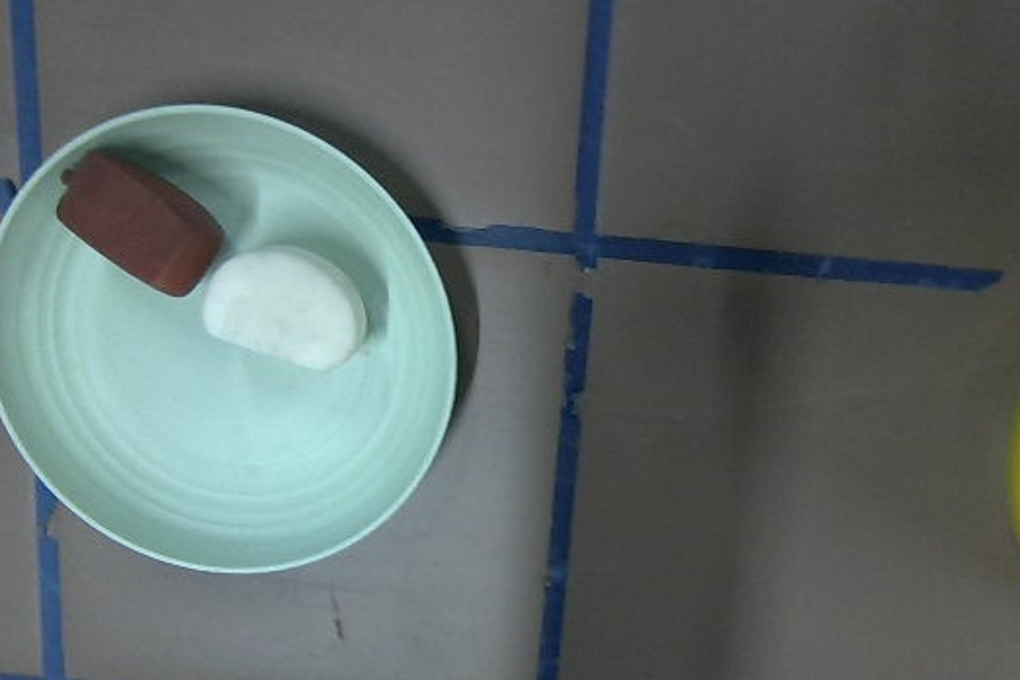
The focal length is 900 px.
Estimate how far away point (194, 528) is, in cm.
41.3
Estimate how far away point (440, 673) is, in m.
0.445
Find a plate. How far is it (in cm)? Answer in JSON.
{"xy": [210, 454], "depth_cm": 41.4}
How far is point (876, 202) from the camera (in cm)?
39.3
